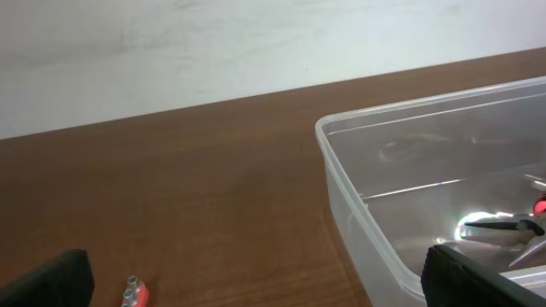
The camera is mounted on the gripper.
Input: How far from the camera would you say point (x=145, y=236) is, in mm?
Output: 359 millimeters
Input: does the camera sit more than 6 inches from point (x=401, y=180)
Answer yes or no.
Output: Yes
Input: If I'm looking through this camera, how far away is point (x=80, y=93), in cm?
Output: 58 centimeters
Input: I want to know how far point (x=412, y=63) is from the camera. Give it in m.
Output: 0.65 meters
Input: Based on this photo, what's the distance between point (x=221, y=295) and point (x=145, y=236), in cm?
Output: 12 centimeters
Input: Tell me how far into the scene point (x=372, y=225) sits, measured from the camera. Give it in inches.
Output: 8 inches
